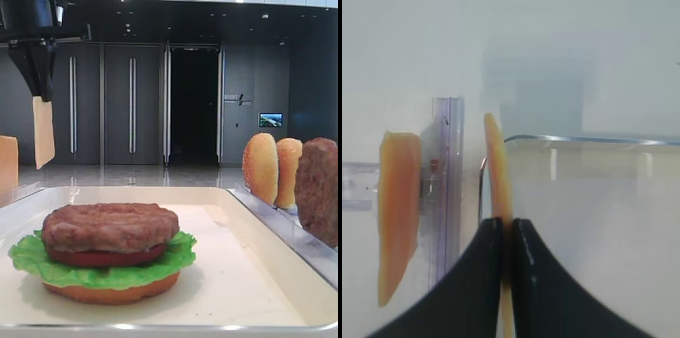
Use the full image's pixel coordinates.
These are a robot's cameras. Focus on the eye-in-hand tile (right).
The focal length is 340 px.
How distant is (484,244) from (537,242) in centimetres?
1.5

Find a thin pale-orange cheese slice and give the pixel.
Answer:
(498, 161)

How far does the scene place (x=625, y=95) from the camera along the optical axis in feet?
0.873

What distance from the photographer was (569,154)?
0.893ft

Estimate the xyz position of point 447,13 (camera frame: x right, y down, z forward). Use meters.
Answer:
(-0.046, -0.113, 0.245)

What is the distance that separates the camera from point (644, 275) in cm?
29.2

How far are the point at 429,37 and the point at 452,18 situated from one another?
22mm

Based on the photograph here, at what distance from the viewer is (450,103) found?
0.255 metres

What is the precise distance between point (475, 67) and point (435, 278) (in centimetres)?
16.6

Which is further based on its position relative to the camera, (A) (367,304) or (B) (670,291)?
(B) (670,291)

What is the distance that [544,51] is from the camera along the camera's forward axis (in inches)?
10.10

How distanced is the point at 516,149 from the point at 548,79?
0.059 m

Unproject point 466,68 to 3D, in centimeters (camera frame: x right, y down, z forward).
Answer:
(-3.3, -7.5, 25.3)

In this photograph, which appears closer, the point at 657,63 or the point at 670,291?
the point at 657,63

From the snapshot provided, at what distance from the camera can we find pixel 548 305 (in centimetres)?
7.0

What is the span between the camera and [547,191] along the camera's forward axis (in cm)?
27.5

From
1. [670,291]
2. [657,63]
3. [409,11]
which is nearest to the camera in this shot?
[409,11]

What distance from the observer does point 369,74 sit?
24.8 centimetres
